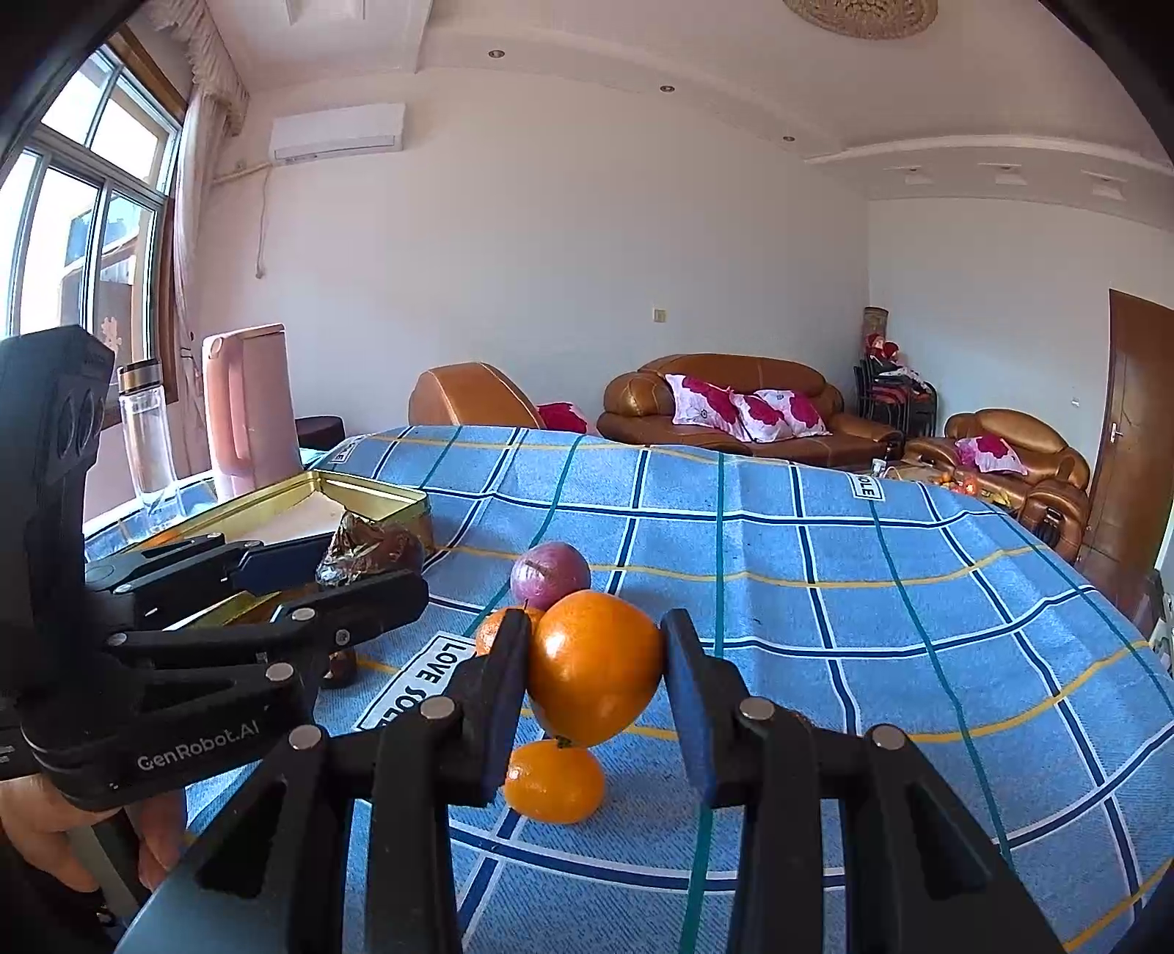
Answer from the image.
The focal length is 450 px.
Width of the orange at 596,654 please. Measure in m.

0.032 meters.

Give me the depth of the orange at 596,654. Measure in m.

0.099 meters.

